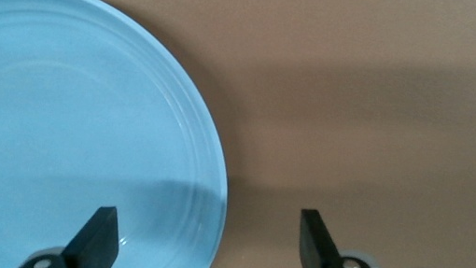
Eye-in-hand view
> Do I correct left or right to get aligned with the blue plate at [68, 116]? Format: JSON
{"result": "left"}
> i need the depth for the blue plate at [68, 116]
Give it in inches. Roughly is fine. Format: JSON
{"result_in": 8}
